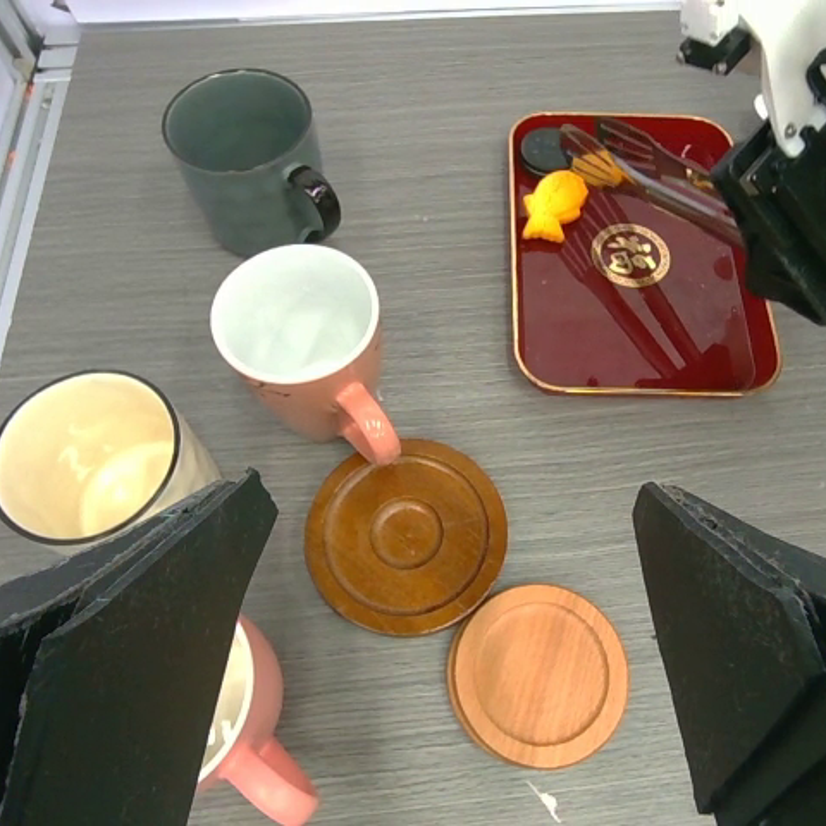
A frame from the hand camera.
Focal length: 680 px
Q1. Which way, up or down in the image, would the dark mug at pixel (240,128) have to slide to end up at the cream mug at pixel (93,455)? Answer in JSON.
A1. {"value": "down"}

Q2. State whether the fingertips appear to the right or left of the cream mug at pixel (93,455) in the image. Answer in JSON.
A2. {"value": "right"}

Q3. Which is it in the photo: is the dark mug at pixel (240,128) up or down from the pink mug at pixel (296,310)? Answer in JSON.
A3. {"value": "up"}

